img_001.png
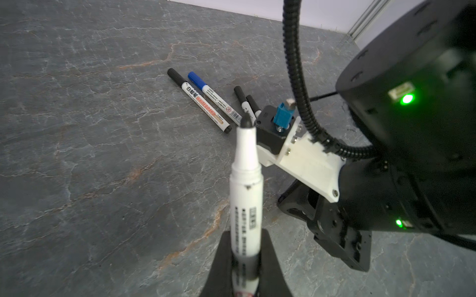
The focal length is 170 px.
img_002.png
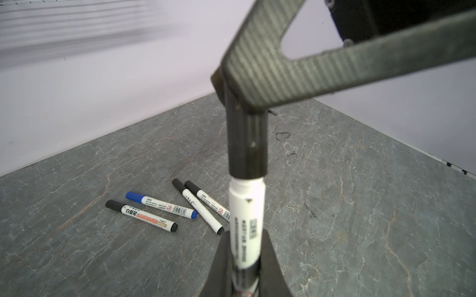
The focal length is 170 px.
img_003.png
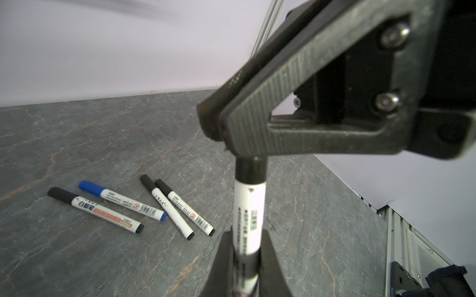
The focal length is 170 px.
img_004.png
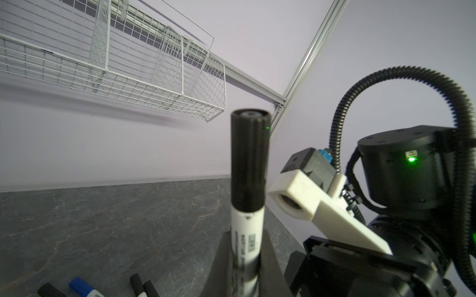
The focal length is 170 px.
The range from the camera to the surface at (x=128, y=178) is 49.2 cm.
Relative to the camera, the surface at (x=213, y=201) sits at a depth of 58.0 cm.
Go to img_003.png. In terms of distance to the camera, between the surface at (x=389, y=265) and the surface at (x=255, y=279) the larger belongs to the surface at (x=389, y=265).
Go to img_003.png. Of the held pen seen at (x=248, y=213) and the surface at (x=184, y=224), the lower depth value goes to the held pen seen at (x=248, y=213).
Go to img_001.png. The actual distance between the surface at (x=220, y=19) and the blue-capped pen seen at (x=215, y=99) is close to 24.0 cm.
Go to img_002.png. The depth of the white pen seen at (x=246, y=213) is 6.2 cm.
